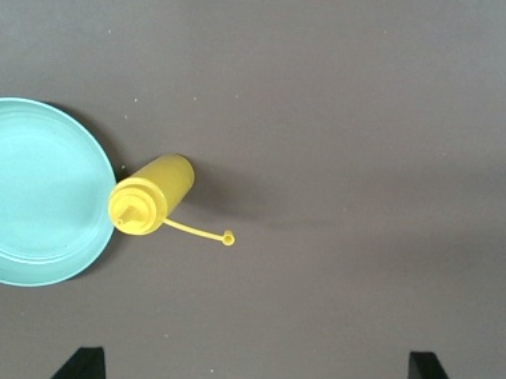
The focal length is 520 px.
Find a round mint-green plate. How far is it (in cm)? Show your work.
Position in the image: (18, 182)
Endpoints: (14, 284), (19, 99)
Size in pixels = √((19 - 14)² + (284 - 99)²) = 185 px
True size ≈ 19.7 cm
Depth = focal length · true size / size in pixels = 520 · 19.7 / 185 = 55.4 cm
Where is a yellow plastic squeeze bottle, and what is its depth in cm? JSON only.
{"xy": [142, 202], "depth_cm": 40.5}
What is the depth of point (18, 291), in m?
0.571
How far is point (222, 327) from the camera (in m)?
0.588
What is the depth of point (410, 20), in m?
0.526
